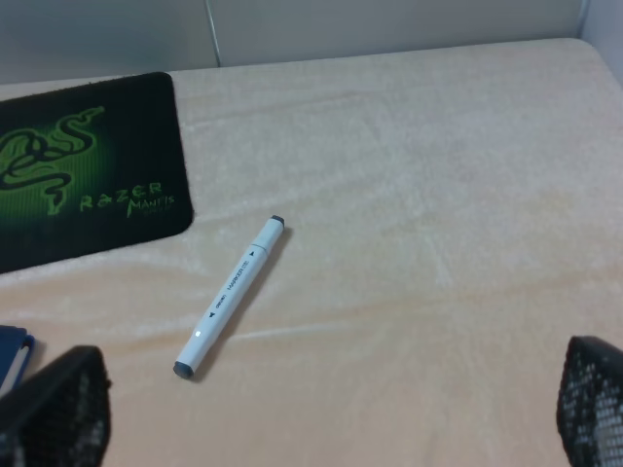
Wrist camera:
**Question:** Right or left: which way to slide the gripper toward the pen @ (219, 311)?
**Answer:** Relative to the gripper, the pen @ (219, 311) is on the left.

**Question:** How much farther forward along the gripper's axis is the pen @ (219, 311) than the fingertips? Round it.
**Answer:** Projected onto the approach axis, the distance from the fingertips to the pen @ (219, 311) comes to 26 cm.

